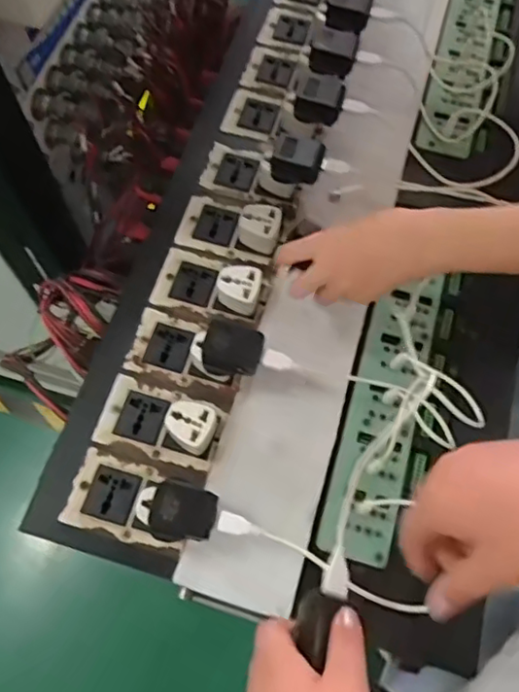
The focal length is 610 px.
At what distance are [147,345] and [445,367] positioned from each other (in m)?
0.280

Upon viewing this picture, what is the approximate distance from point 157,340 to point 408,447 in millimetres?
244

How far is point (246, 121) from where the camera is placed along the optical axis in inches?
25.98

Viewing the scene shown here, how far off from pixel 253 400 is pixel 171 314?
11.8cm

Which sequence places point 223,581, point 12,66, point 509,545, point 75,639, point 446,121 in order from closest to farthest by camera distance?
point 509,545, point 223,581, point 12,66, point 446,121, point 75,639

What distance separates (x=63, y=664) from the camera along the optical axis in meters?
1.258

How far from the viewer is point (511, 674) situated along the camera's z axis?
0.397 m

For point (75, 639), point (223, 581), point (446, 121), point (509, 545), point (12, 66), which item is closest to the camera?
point (509, 545)

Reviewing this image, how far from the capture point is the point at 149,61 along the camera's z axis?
702 millimetres

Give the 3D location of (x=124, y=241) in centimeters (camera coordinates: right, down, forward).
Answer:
(-15.5, -12.1, 70.1)

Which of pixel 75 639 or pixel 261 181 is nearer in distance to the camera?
pixel 261 181

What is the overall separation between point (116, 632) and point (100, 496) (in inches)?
38.75

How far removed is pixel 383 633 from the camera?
479 millimetres

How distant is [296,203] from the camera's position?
2.028 ft

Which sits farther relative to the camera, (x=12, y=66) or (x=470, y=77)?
(x=470, y=77)

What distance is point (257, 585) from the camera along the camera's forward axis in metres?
0.487

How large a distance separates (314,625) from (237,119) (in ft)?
1.684

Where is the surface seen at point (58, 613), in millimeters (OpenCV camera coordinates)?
(-435, 580, 1333)

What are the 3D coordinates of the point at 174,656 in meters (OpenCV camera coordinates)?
(-0.184, 0.674, 1.337)

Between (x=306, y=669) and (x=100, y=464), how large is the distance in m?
0.254

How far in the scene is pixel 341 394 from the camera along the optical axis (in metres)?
0.540

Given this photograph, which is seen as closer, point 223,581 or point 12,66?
point 223,581

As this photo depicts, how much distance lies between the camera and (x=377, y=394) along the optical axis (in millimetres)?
551
